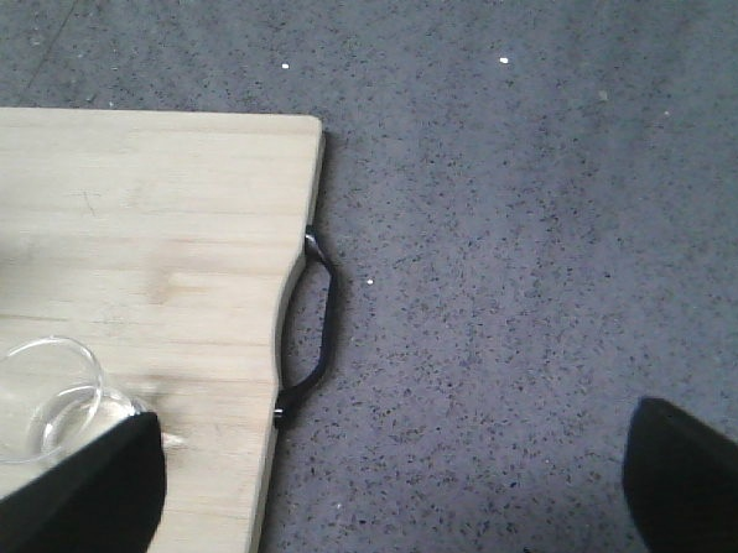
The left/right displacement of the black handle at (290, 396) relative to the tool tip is 51 mm to the left.
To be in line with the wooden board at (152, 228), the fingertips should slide 133 mm to the left.
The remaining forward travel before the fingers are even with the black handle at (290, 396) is 151 mm.
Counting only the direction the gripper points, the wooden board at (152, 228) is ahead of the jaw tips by 226 mm.
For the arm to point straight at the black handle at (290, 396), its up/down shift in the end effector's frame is 79 mm down.
